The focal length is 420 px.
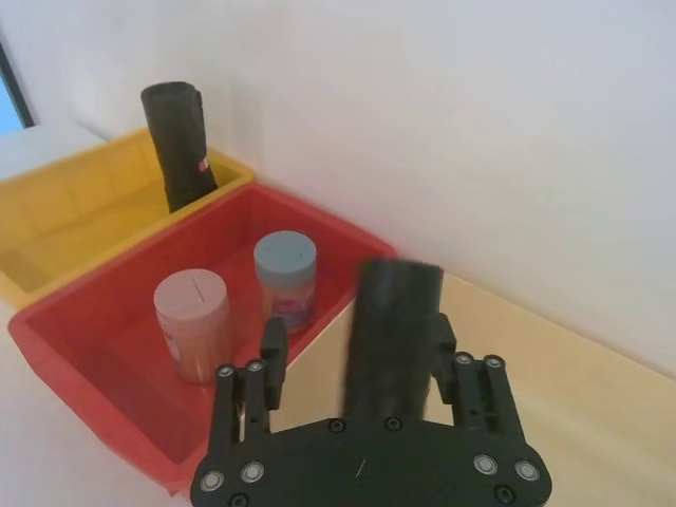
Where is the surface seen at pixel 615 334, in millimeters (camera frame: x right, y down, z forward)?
(193, 57, 288)

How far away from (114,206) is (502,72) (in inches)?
17.14

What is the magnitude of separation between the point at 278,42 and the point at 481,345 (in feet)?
0.982

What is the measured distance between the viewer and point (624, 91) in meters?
0.217

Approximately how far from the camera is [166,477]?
8.37 inches

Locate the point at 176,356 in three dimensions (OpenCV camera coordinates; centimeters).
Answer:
(-11.9, 7.6, 30.3)

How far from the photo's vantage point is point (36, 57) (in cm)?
61.8

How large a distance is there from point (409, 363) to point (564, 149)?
0.595 feet

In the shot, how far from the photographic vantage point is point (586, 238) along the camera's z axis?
271 millimetres

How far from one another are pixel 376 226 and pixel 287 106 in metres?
0.134

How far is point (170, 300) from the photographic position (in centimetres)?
28.3

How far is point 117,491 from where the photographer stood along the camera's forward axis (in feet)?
0.894

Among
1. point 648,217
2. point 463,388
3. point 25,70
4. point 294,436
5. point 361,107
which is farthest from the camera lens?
point 25,70

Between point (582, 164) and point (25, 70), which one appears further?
point (25, 70)

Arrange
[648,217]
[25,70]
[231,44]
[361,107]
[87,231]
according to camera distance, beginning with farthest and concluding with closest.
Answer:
[25,70]
[87,231]
[231,44]
[361,107]
[648,217]

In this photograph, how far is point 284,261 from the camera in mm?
318

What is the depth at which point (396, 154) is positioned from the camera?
0.330 meters

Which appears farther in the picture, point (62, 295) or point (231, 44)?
point (231, 44)

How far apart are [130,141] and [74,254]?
14.7 cm

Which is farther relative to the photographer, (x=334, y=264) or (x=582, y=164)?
(x=334, y=264)

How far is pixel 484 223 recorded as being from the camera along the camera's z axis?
0.314 m

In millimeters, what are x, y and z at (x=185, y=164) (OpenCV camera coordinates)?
(-142, -82, 379)

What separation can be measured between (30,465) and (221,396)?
0.780 ft
